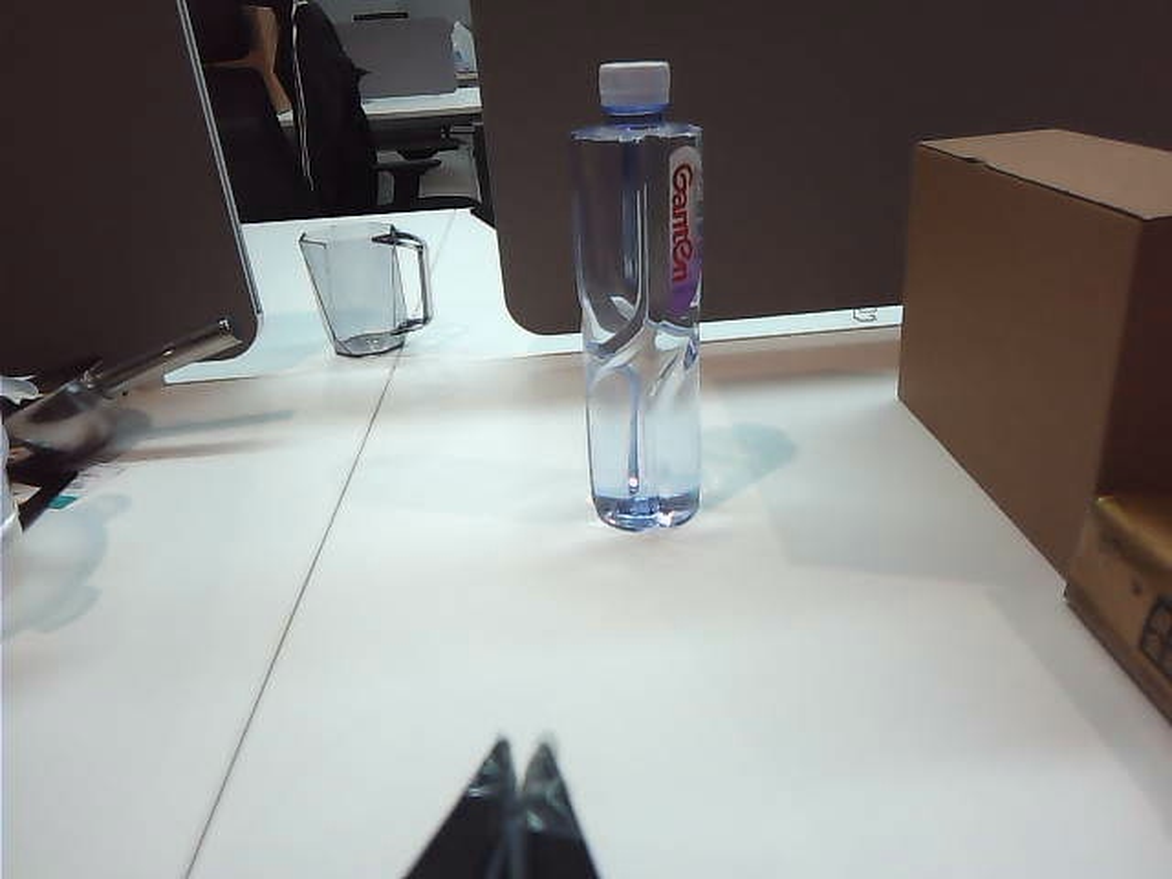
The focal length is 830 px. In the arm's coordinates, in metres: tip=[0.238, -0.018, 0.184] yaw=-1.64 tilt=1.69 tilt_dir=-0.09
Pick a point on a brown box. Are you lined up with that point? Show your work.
Brown box: at (1035, 361)
Where the gripper would land if it went straight down: below the picture
Offset right in the picture ≈ 0.211 m
Offset up in the picture ≈ 0.313 m
Picture right, in the arm's axes = (cos(yaw), sin(yaw)) = (cos(-1.64), sin(-1.64)) = (-0.069, -0.998)
Picture up, in the arm's axes = (-sin(yaw), cos(yaw)) = (0.998, -0.069)
Move = offset right × picture right + offset up × picture up = 0.211 × (-0.069, -0.998) + 0.313 × (0.998, -0.069) = (0.298, -0.232) m
Target = tip + move = (0.238, -0.018) + (0.298, -0.232) = (0.536, -0.250) m
Length of the move = √(0.298² + (-0.232)²) = 0.378 m
Lined up (within 0.02 m)? 0.378 ≥ 0.02, so no
